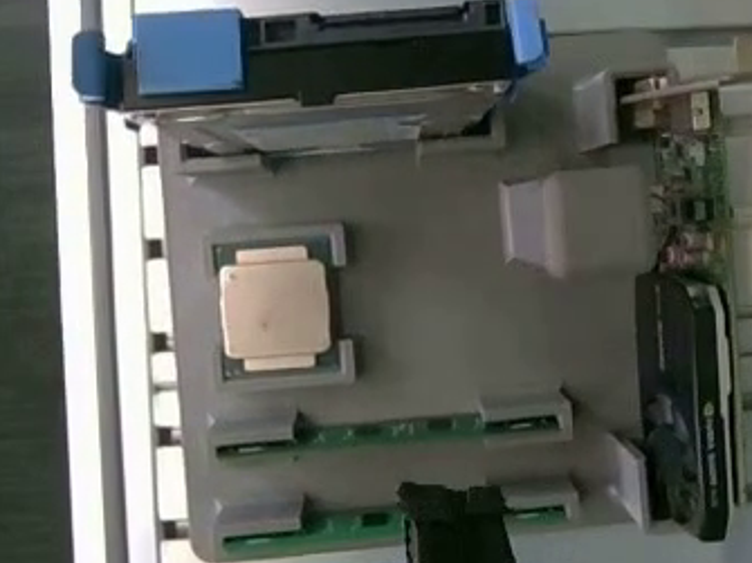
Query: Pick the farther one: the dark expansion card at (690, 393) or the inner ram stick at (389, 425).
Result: The inner ram stick.
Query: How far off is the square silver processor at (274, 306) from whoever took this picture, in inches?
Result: 14.0 inches.
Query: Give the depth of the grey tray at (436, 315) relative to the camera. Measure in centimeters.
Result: 37.1 centimeters.
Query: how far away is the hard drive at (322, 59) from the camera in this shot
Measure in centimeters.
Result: 22.5 centimeters.
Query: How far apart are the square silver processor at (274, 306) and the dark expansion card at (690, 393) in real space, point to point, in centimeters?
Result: 16.1 centimeters.
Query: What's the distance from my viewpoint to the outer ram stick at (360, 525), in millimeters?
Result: 354 millimeters.
